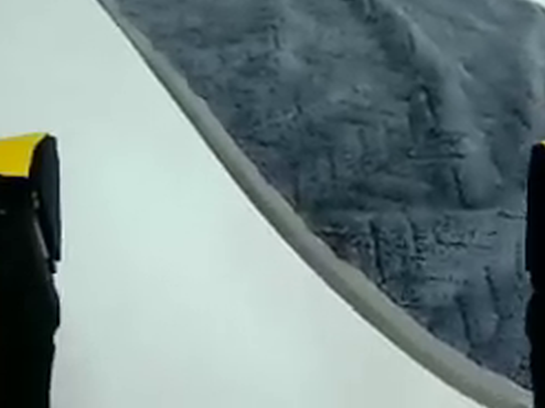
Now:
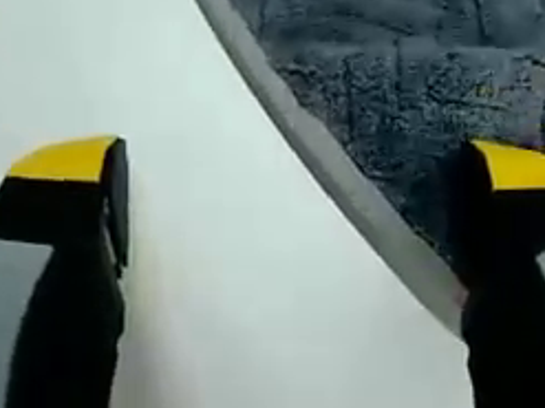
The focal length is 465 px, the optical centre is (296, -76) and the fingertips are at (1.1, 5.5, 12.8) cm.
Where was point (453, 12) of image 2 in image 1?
[438, 186]
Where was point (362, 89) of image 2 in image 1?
[387, 240]
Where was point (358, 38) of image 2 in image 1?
[372, 207]
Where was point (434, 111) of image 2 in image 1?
[442, 251]
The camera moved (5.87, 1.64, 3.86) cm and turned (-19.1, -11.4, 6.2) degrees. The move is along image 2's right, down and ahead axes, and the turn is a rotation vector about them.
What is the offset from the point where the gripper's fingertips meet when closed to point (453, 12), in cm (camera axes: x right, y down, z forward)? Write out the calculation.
Match in image 1: (438, 186)
Lens distortion: too large to triangulate
Depth ≈ 15.6 cm
Right of the camera ≈ 5.5 cm
Down from the camera ≈ 3.1 cm
From the fingertips = (right, down, depth) - fingertips = (5.5, 3.1, 15.6) - (1.1, 5.5, 12.8) = (4.4, -2.4, 2.8) cm
Is that point where the fingertips would close? no
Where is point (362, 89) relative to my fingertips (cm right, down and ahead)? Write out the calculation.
Match in image 1: (387, 240)
Lens distortion: too large to triangulate
Depth ≈ 13.6 cm
Right of the camera ≈ 2.0 cm
Down from the camera ≈ 5.1 cm
From the fingertips = (right, down, depth) - fingertips = (2.0, 5.1, 13.6) - (1.1, 5.5, 12.8) = (0.9, -0.4, 0.8) cm
Is that point where the fingertips would close? maybe
